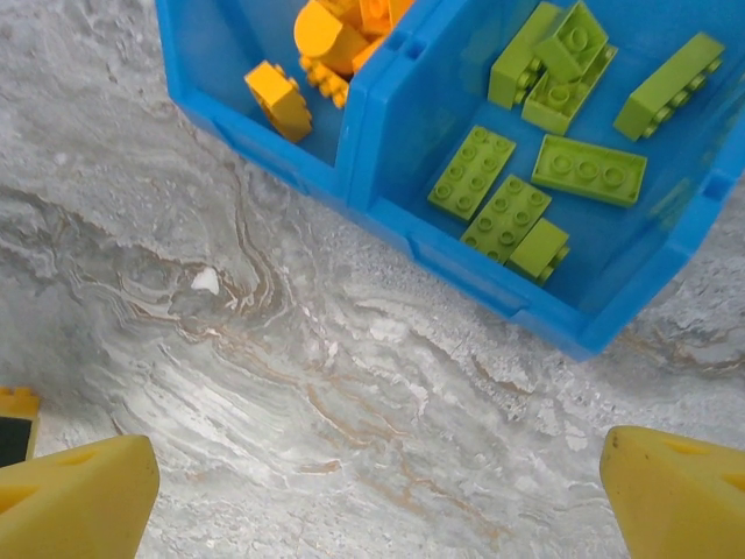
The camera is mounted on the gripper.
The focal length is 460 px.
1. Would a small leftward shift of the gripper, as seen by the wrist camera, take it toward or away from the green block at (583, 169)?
away from
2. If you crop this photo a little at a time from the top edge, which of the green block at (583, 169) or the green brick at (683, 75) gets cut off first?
the green brick
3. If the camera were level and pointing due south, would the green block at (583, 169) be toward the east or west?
west
